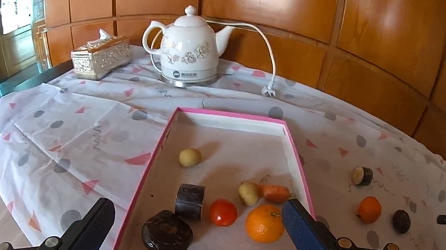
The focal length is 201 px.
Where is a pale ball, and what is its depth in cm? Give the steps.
Pixel: (190, 157)
Edge pixels: (178, 159), (201, 156)
Size in pixels = sqrt((201 - 178)**2 + (159 - 156)**2) = 23 px
Real size ~ 3.0 cm
Depth = focal length * real size / size in pixels = 201 * 3.0 / 23 = 26.2 cm
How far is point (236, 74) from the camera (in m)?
0.53
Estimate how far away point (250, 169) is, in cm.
26.7
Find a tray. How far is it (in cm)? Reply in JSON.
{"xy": [233, 116], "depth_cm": 32.7}
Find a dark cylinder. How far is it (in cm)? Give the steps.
Pixel: (190, 202)
Edge pixels: (176, 200), (203, 204)
Size in pixels = sqrt((203 - 176)**2 + (204 - 200)**2) = 27 px
Real size ~ 2.6 cm
Depth = focal length * real size / size in pixels = 201 * 2.6 / 27 = 19.4 cm
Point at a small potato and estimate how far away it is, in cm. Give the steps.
Pixel: (248, 194)
Edge pixels: (241, 199), (258, 187)
Size in pixels = sqrt((258 - 241)**2 + (199 - 187)**2) = 21 px
Real size ~ 2.2 cm
Depth = focal length * real size / size in pixels = 201 * 2.2 / 21 = 21.1 cm
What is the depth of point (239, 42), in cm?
51.1
